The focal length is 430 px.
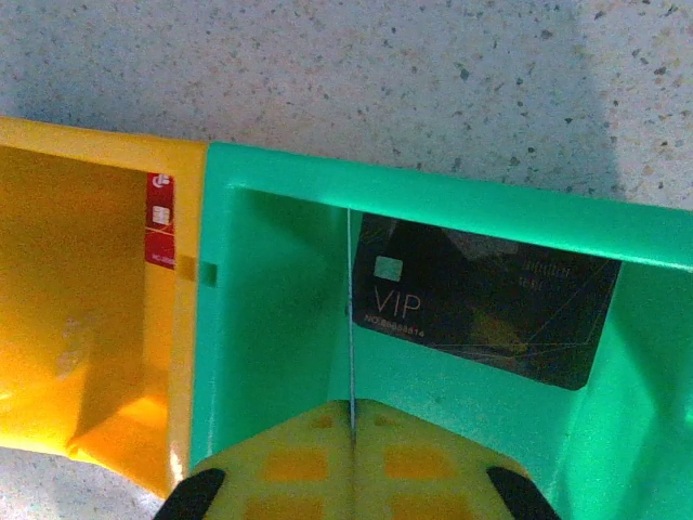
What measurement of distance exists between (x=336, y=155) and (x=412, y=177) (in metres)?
0.10

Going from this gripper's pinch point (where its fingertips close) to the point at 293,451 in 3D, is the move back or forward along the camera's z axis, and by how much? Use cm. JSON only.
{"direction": "back", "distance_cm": 2.4}

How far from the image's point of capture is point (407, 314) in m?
0.17

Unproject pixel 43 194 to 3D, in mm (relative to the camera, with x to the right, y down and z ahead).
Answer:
(-129, -30, 178)

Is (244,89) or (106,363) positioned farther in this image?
(106,363)

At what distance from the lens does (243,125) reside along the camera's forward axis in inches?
7.77

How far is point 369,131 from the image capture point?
0.563 ft

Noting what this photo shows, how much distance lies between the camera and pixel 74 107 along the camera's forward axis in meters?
0.25

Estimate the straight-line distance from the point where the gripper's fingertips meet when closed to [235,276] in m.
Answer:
0.05

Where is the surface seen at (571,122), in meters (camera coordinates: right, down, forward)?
(0.075, -0.047, 0.141)

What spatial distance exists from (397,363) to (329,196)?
0.10 meters

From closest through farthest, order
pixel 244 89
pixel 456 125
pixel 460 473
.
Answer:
1. pixel 460 473
2. pixel 456 125
3. pixel 244 89

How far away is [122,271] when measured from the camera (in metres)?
0.22

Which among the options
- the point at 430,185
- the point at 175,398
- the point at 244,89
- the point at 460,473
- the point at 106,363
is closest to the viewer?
the point at 460,473

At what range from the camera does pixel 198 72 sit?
0.20 meters

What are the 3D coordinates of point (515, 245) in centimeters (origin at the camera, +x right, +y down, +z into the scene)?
(5.7, -0.7, 14.5)

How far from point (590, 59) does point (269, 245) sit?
0.12 metres

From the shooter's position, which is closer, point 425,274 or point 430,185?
point 430,185

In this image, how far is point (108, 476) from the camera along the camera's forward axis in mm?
291

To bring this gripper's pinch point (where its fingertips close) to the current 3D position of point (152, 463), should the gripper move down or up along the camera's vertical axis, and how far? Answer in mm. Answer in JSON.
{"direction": "down", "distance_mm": 64}

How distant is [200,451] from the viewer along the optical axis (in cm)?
12.7

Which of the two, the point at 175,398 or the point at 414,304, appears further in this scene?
the point at 414,304

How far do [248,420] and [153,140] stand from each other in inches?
3.61

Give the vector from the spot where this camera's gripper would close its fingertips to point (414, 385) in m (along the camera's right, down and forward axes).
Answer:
(0.026, 0.016, 0.084)

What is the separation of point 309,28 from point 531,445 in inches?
7.44

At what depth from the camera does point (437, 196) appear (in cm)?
8.7

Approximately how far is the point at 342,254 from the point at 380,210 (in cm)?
8.0
